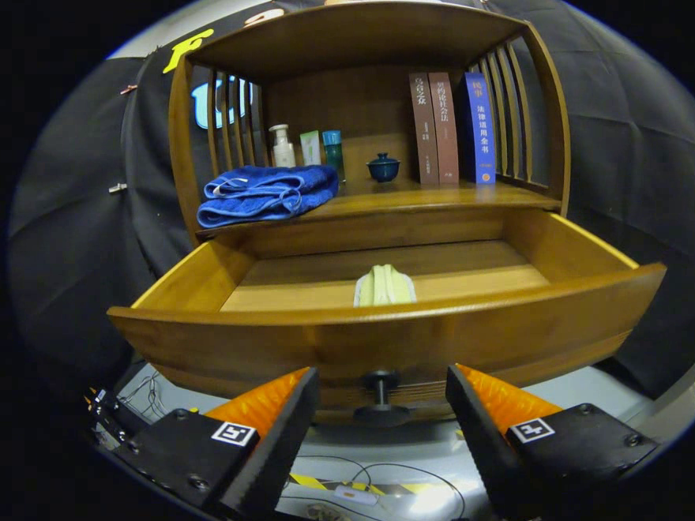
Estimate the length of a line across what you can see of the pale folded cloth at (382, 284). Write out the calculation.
Real size ~ 6.9 cm
Edges: (355, 287), (412, 282)
Size in the image = sqrt((412 - 355)**2 + (287 - 282)**2) = 57 px
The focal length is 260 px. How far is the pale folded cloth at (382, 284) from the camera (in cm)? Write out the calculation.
Depth = focal length * real size / size in the image = 260 * 6.9 / 57 = 31.5 cm
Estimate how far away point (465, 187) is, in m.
0.403
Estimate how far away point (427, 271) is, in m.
0.384
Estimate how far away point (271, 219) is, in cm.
29.7
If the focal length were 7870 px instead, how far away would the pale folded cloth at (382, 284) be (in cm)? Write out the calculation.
Depth = focal length * real size / size in the image = 7870 * 6.9 / 57 = 952.7 cm
